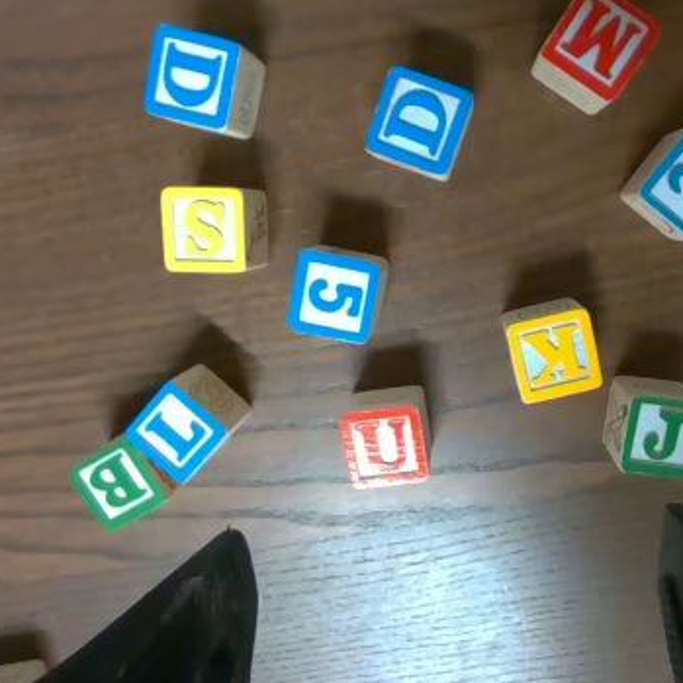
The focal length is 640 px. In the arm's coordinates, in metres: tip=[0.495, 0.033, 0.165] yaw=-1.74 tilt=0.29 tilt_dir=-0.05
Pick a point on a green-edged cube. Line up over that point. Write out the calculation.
Green-edged cube: pixel (122, 490)
Where the gripper would land: (452, 366)
Gap right in the picture ≈ -0.128 m
Gap up in the picture ≈ -0.046 m
Picture right, in the arm's axes = (cos(yaw), sin(yaw)) = (cos(-1.74), sin(-1.74)) = (-0.168, -0.986)
Picture up, in the arm's axes = (-sin(yaw), cos(yaw)) = (0.986, -0.168)
Move = gap right * picture right + gap up * picture up = -0.128 * (-0.168, -0.986) + (-0.046) * (0.986, -0.168) = (-0.024, 0.134) m
Goal = tip + move = (0.495, 0.033) + (-0.024, 0.134) = (0.471, 0.167) m
Distance to move = sqrt((-0.024)^2 + 0.134^2) = 0.136 m
Lined up before moving (within 0.02 m)? 0.136 >= 0.02, so no
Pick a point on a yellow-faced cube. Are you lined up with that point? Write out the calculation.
Yellow-faced cube: pixel (214, 216)
Where the gripper would land: (452, 366)
Gap right in the picture ≈ -0.085 m
Gap up in the picture ≈ 0.059 m
Picture right, in the arm's axes = (cos(yaw), sin(yaw)) = (cos(-1.74), sin(-1.74)) = (-0.168, -0.986)
Picture up, in the arm's axes = (-sin(yaw), cos(yaw)) = (0.986, -0.168)
Move = gap right * picture right + gap up * picture up = -0.085 * (-0.168, -0.986) + 0.059 * (0.986, -0.168) = (0.072, 0.074) m
Goal = tip + move = (0.495, 0.033) + (0.072, 0.074) = (0.567, 0.107) m
Distance to move = sqrt(0.072^2 + 0.074^2) = 0.103 m
Lined up (within 0.02 m)? 0.103 >= 0.02, so no
